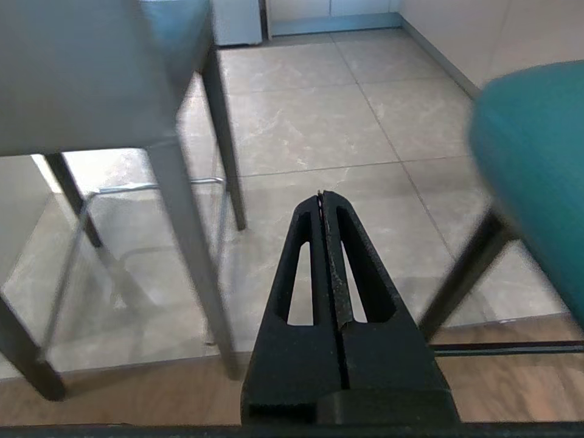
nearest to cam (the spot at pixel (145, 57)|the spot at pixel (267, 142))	spot at pixel (145, 57)
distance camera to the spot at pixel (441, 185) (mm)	1162
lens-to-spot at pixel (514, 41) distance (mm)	1182
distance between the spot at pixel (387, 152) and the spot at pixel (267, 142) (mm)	411
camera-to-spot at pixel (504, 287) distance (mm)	894
